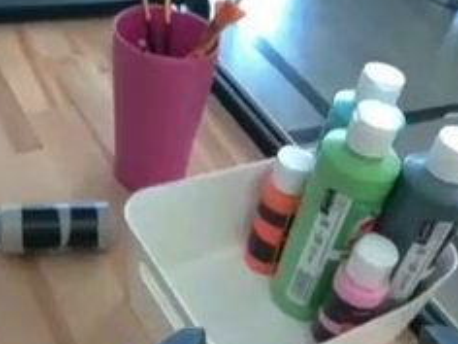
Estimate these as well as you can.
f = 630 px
[request] To make space for a caption beside the lilac bottle @ (361, 276), away from the grey bottle @ (431, 201), should the image be padded on the left or right edge?
1. left
2. right
[reply] 1. left
[request] Would a gripper entering from the left border of the photo reach the lilac bottle @ (361, 276) sooner than one entering from the right border?
1. no
2. yes
[reply] 1. no
[request] Of the two ends of the x-interval covering the green bottle @ (354, 177) and the grey bottle @ (431, 201), which, left or right, is set by the grey bottle @ (431, 201)?
1. left
2. right
[reply] 2. right
